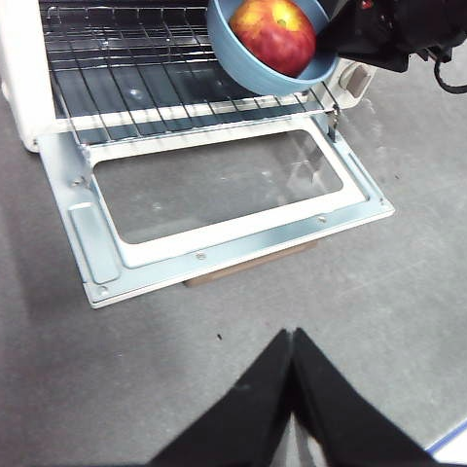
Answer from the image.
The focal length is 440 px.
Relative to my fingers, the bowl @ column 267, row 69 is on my left.
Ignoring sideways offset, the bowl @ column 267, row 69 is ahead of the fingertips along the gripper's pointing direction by 11.5in.
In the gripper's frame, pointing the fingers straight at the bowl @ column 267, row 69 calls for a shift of 0.9in left and 2.8in up.
